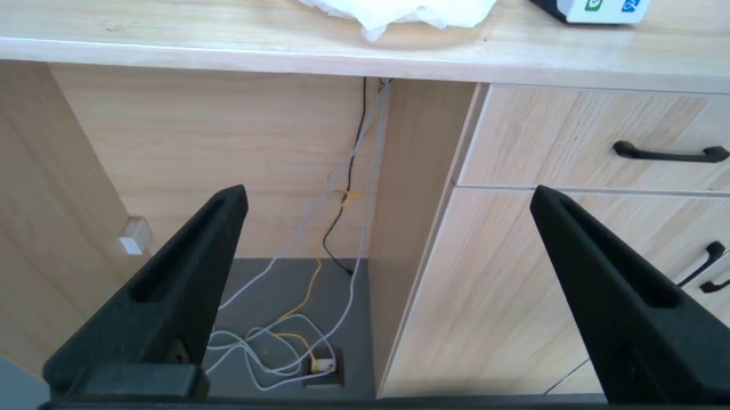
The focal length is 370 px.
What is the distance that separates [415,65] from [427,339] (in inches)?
21.95

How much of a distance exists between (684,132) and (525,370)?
66.0 cm

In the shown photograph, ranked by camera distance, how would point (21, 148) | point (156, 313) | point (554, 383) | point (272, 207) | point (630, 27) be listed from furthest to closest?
point (272, 207) > point (554, 383) > point (21, 148) > point (630, 27) > point (156, 313)

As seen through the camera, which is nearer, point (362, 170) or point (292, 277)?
point (362, 170)

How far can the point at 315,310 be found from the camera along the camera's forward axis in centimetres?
118.2

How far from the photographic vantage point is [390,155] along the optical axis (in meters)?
0.852

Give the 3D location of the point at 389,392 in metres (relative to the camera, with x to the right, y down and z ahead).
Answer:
(0.059, 0.454, 0.936)

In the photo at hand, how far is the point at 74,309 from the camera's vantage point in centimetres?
89.8

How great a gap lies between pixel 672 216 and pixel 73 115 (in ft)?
3.859

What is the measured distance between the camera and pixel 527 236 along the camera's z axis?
0.511 m

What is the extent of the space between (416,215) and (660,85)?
0.334 meters

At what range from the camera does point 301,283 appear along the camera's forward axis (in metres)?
1.239

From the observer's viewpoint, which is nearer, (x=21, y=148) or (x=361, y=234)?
(x=21, y=148)

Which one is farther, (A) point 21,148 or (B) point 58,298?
(B) point 58,298

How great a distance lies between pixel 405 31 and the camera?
0.365m

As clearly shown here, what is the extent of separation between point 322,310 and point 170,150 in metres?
0.631

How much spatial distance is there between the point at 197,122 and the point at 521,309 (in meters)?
0.820

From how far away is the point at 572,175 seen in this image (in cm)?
43.5

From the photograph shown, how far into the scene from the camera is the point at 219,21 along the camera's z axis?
0.355 meters

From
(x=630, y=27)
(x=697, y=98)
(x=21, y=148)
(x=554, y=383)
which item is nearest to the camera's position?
(x=697, y=98)

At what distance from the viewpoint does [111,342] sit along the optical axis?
0.231ft

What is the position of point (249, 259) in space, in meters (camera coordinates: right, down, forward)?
(-0.396, 0.168, 1.285)

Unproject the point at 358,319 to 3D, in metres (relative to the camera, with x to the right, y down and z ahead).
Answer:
(-0.021, 0.341, 1.172)
